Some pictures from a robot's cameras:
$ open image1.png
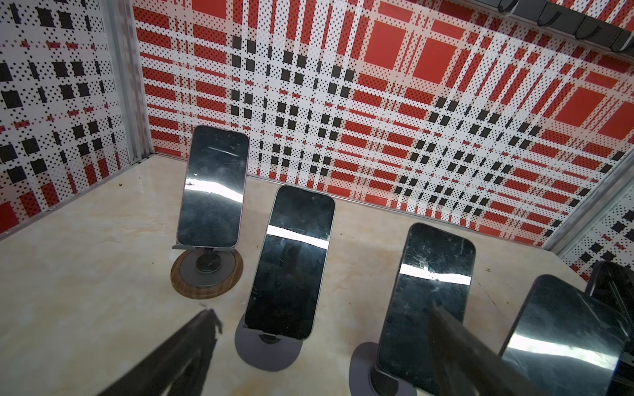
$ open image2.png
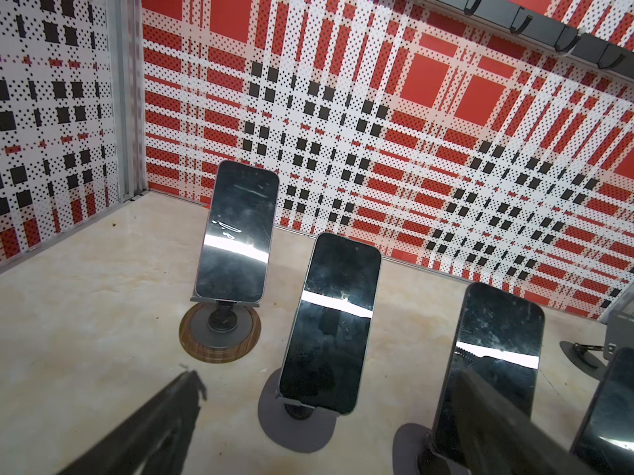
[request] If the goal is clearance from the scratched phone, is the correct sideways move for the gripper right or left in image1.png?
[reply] Left
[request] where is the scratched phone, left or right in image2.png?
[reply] Right
